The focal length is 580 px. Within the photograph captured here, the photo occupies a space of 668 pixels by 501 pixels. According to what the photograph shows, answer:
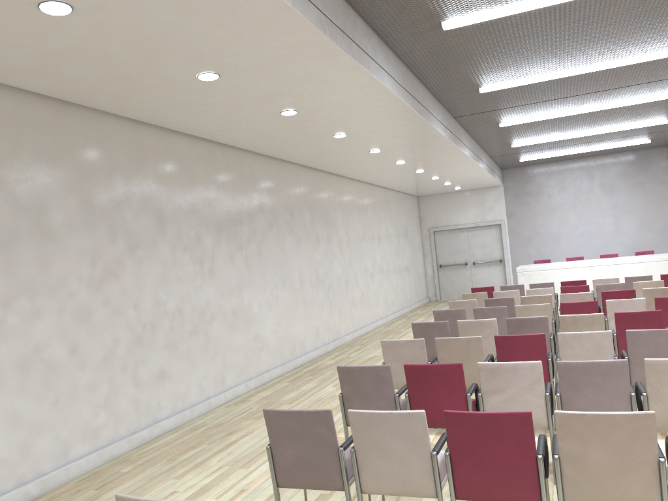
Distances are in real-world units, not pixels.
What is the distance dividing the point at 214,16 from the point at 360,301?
31.1 ft

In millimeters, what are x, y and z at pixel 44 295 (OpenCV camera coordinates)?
(-2590, 400, 5166)

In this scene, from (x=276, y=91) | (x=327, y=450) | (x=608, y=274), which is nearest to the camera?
(x=327, y=450)

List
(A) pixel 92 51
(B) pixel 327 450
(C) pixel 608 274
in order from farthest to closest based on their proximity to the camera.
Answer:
(C) pixel 608 274, (A) pixel 92 51, (B) pixel 327 450

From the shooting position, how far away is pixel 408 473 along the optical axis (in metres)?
3.19

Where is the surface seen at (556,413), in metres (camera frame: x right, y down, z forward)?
(1.10, 0.80, 2.86)

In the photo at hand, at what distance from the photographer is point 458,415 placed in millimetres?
3021

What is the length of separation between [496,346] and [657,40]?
456 centimetres

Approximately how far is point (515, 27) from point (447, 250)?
519 inches

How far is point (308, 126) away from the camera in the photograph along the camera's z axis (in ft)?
24.9

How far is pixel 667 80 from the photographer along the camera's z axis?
9.06 metres

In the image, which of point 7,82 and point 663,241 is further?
point 663,241

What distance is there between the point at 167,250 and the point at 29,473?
280 centimetres

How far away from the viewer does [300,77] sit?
18.1 ft

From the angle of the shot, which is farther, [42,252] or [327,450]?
[42,252]

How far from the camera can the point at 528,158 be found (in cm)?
1625

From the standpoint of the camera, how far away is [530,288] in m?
11.1

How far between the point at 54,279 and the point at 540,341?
14.6ft

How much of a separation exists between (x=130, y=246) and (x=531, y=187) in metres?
14.4

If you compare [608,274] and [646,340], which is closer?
[646,340]

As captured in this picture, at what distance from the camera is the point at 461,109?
966 centimetres

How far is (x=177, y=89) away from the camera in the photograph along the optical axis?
5521mm

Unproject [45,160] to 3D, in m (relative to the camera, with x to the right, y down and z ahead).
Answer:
(-2.66, -0.83, 5.32)
